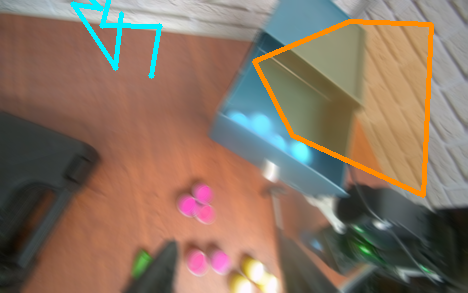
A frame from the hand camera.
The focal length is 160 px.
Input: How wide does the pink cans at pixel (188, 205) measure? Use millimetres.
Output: The real width of the pink cans at pixel (188, 205) is roughly 34 mm.
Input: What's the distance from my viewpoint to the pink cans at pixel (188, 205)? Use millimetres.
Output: The z-distance from the camera to the pink cans at pixel (188, 205) is 303 mm.
